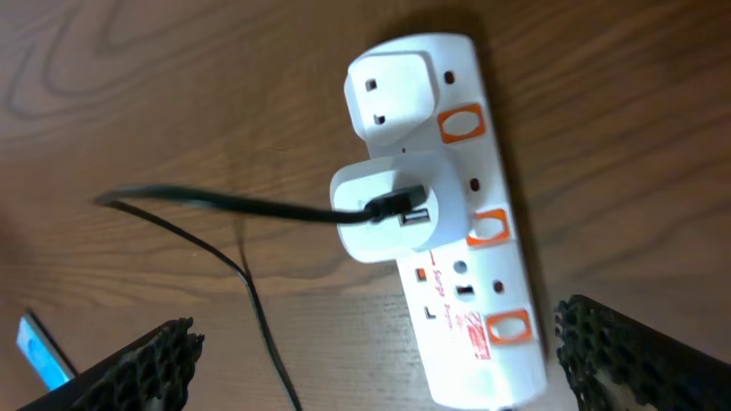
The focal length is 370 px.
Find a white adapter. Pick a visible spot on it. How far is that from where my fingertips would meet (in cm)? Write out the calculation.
Where the fingertips would meet: at (361, 340), depth ≈ 9.5 cm
White adapter: at (415, 90), depth ≈ 18.3 cm
Forward = object depth - fingertip depth = 18.3 - 9.5 = 8.8 cm
Right of the fingertips ≈ 2.6 cm
Down from the fingertips ≈ -9.1 cm
Distance = √(forward² + right² + down²) = √(8.8² + 2.6² + (-9.1)²) = 12.9 cm
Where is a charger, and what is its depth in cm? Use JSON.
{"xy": [382, 240], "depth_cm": 17.7}
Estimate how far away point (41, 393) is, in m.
0.531
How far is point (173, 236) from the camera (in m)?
0.336
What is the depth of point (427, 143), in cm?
19.0
